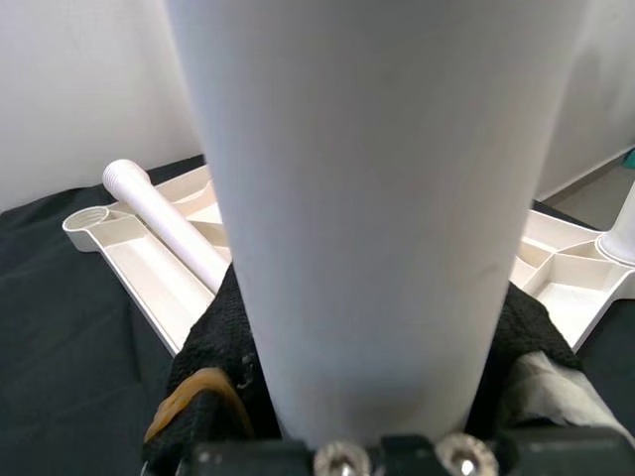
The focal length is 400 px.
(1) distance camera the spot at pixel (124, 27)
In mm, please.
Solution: The camera is 542 mm from the spot at pixel (124, 27).
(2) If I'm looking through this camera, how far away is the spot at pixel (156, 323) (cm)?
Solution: That's 33.6 cm.
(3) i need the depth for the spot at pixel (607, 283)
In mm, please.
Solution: 325 mm, roughly.
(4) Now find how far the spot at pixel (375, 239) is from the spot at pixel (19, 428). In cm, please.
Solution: About 37.3 cm, straight-line.
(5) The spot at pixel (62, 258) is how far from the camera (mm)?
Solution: Close to 459 mm.
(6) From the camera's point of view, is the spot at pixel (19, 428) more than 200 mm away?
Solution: yes
